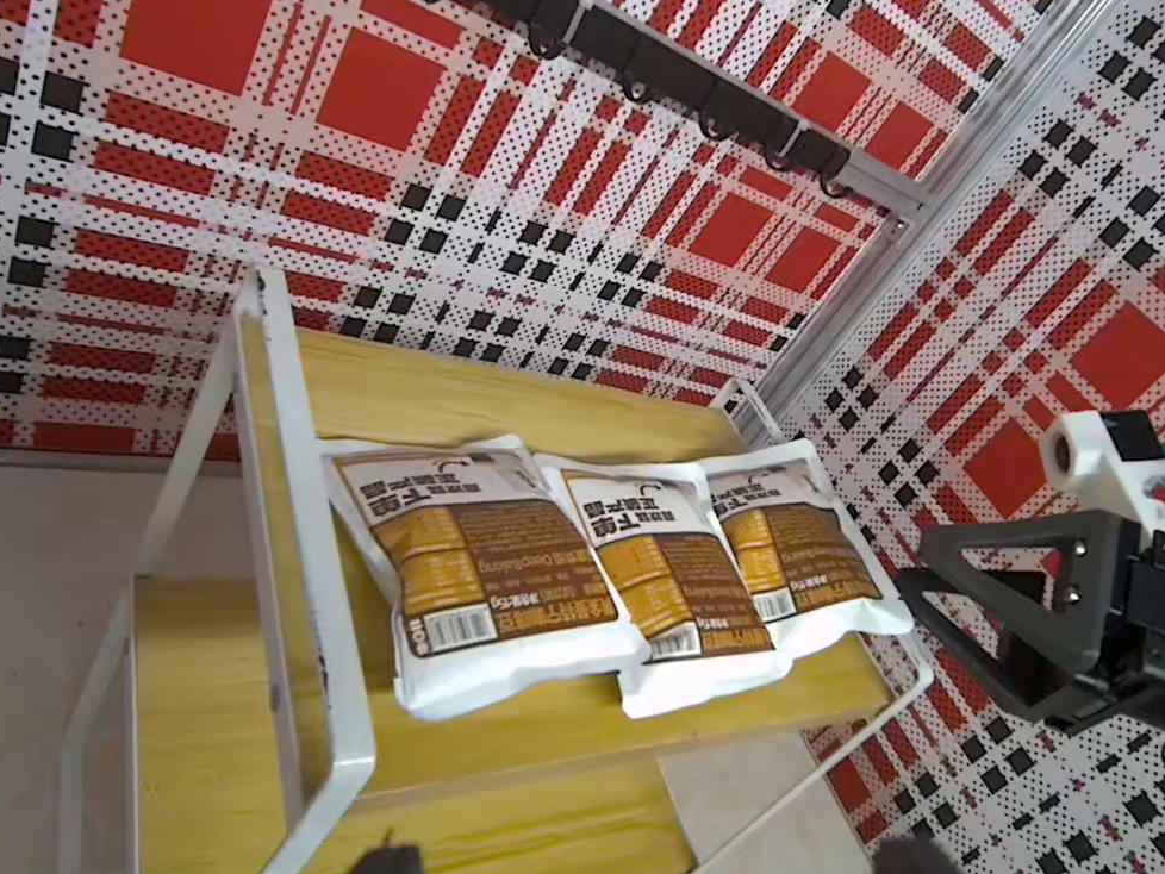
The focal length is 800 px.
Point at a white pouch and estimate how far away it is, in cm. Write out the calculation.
Pixel: (510, 613)
Endpoints: (380, 587), (574, 521)
Size in the image = sqrt((574 - 380)**2 + (587 - 521)**2) = 205 px
Actual size ~ 7.3 cm
Depth = focal length * actual size / size in the image = 800 * 7.3 / 205 = 28.5 cm
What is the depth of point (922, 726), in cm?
84.3
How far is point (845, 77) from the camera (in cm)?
71.6
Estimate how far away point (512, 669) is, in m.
0.254
